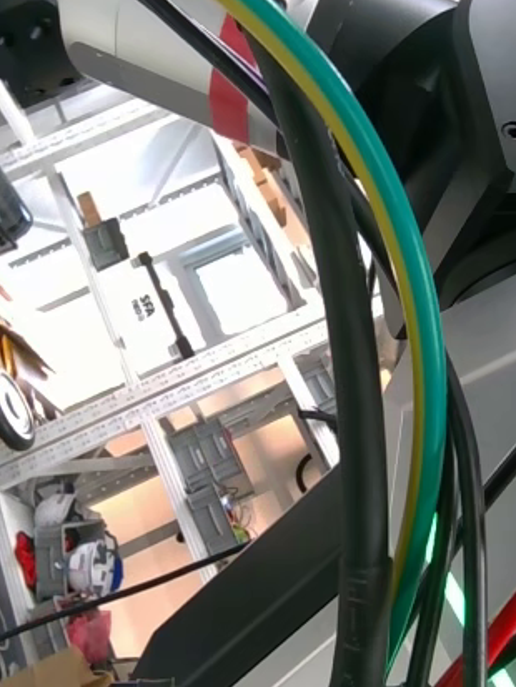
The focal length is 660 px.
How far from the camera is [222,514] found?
105.37 inches

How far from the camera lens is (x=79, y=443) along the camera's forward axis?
283.4cm

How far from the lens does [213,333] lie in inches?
143.44

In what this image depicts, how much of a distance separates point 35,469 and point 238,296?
1.498 metres

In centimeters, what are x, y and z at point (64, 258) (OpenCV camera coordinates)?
(-115.7, -49.8, 403.3)

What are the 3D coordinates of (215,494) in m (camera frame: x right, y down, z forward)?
(-0.177, 0.640, 2.708)

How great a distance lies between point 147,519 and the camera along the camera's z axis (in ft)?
9.770

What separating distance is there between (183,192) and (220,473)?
6.498ft

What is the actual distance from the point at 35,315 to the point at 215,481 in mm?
1746

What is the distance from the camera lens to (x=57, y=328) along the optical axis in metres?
3.846

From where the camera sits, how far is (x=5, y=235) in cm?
290.5

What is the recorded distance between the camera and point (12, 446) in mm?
2754

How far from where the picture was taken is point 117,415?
2.869 metres

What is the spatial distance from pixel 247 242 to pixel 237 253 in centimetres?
8.8

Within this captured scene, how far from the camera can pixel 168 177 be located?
4.175 metres

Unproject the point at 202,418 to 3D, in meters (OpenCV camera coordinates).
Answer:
(-0.248, 0.340, 2.923)
